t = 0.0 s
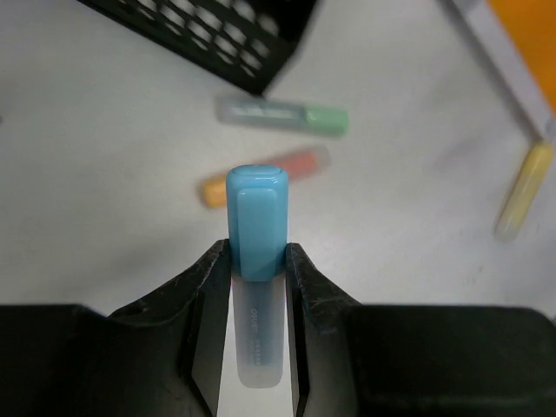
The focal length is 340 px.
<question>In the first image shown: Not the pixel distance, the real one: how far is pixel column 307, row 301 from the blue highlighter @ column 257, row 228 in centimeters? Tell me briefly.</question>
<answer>Around 5.0 cm.</answer>
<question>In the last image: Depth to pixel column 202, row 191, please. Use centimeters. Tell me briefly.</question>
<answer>Close to 27.6 cm.</answer>
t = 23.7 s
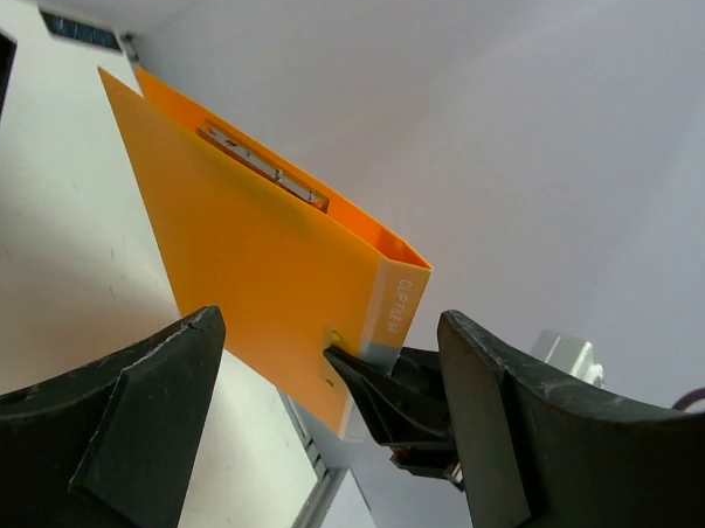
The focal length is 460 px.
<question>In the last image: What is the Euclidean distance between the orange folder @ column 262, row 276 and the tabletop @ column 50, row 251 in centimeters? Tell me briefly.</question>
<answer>Looks like 23.8 cm.</answer>
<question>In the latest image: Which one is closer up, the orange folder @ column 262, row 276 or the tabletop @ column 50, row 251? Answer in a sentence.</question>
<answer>The orange folder is nearer.</answer>
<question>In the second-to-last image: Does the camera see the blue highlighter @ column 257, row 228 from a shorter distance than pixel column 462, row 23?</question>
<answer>yes</answer>
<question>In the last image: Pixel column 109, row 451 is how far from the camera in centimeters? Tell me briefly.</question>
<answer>About 7.9 cm.</answer>
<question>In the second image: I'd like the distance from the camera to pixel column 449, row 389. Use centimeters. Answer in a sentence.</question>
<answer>The camera is 13.5 cm from pixel column 449, row 389.</answer>
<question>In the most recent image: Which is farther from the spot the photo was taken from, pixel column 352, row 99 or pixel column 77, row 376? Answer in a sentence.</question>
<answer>The farther one is pixel column 352, row 99.</answer>
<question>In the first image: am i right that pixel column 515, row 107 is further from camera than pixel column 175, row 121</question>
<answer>yes</answer>
